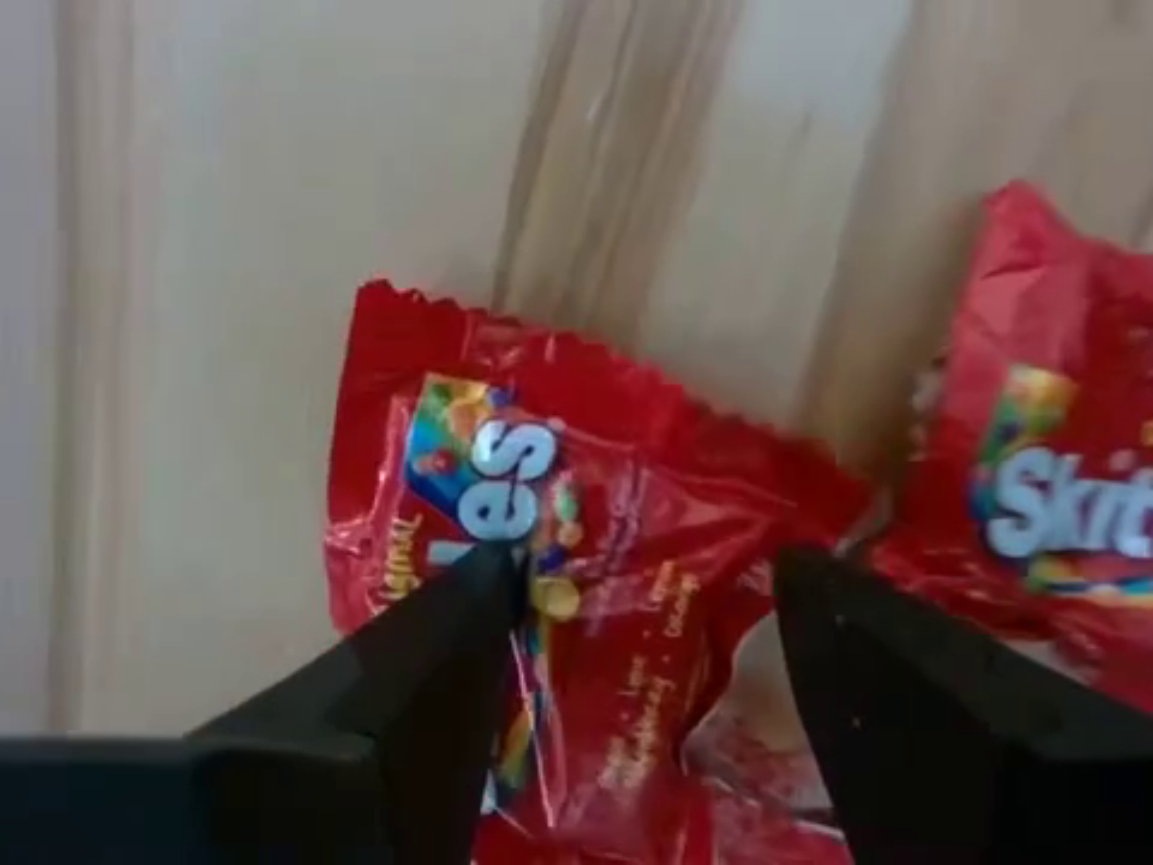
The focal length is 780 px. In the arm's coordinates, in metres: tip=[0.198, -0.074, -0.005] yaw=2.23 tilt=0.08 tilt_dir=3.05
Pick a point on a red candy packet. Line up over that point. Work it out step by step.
Red candy packet: at (1113, 525)
Where the gripper would land: (645, 575)
Offset right in the picture ~ 0.063 m
Offset up in the picture ~ 0.008 m
Picture right, in the arm's axes = (cos(yaw), sin(yaw)) = (cos(2.23), sin(2.23)) = (-0.612, 0.790)
Picture up, in the arm's axes = (-sin(yaw), cos(yaw)) = (-0.790, -0.612)
Move = offset right * picture right + offset up * picture up = 0.063 * (-0.612, 0.790) + 0.008 * (-0.790, -0.612) = (-0.045, 0.045) m
Target = tip + move = (0.198, -0.074) + (-0.045, 0.045) = (0.153, -0.029) m
Distance to move = sqrt((-0.045)**2 + 0.045**2) = 0.064 m
Lined up already (within 0.02 m)? 0.064 >= 0.02, so no
